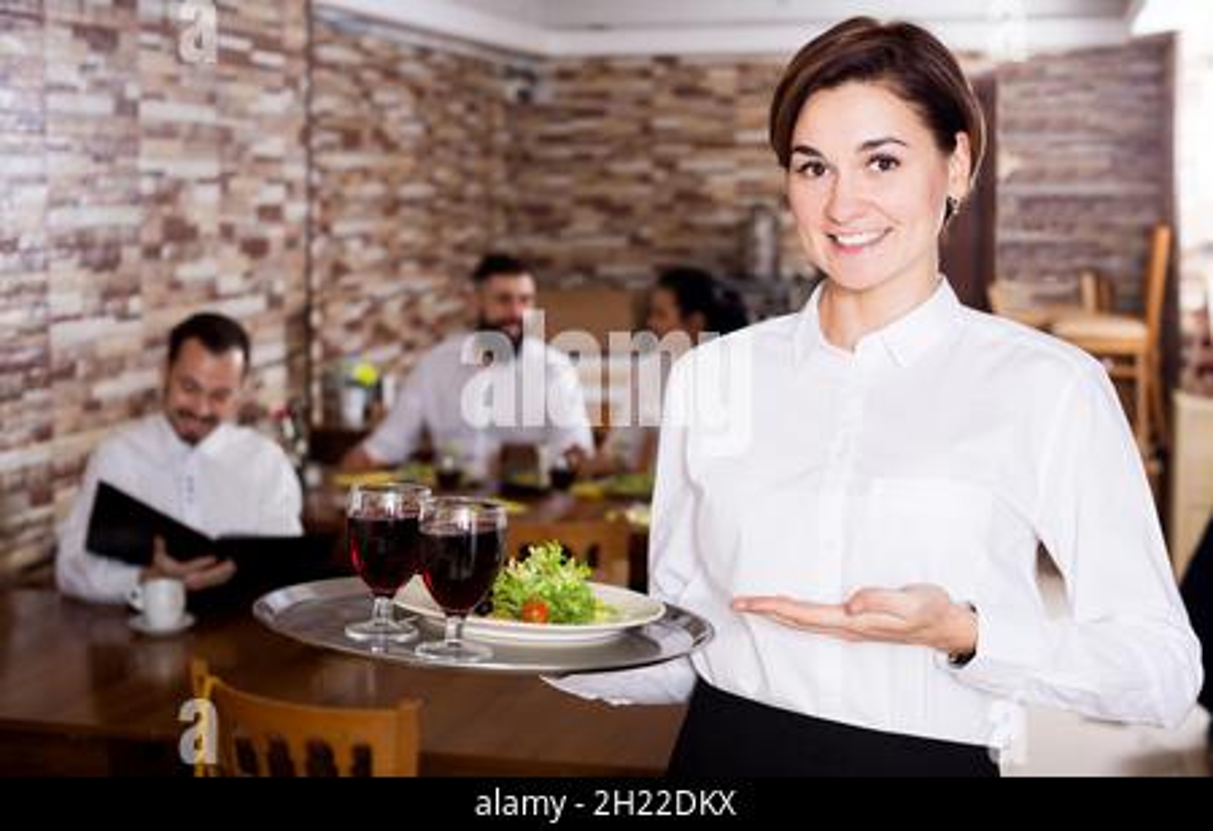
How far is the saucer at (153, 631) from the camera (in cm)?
273.8
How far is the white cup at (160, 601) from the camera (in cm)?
271.9
